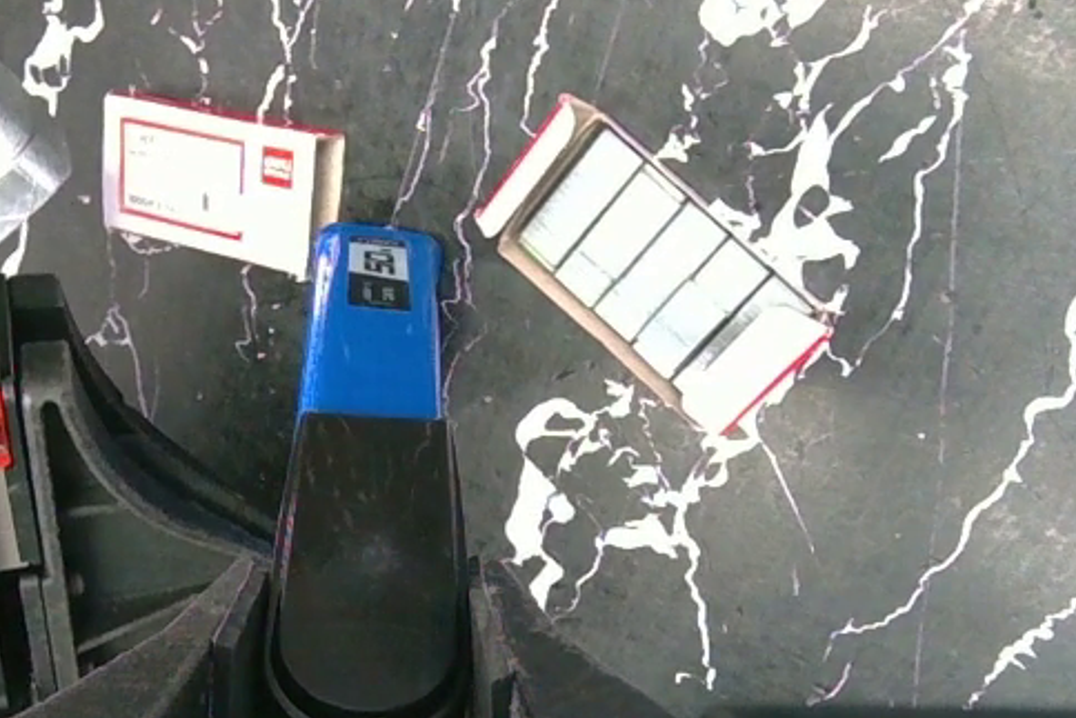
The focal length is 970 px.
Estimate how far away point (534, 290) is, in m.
0.248
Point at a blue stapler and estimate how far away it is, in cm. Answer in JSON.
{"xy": [376, 321], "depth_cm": 18.9}
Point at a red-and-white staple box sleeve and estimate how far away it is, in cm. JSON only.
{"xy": [223, 176], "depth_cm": 25.7}
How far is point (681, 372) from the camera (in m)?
0.232
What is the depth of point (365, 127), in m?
0.253
